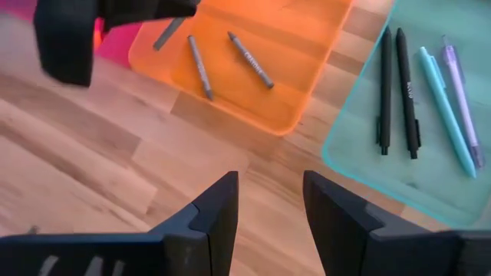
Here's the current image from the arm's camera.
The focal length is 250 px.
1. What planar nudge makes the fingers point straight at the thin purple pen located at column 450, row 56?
0.206 meters right, then 0.046 meters up.
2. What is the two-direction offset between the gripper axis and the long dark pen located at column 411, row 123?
0.162 meters right, then 0.022 meters down.
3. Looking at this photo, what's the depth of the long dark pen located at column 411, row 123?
About 0.264 meters.
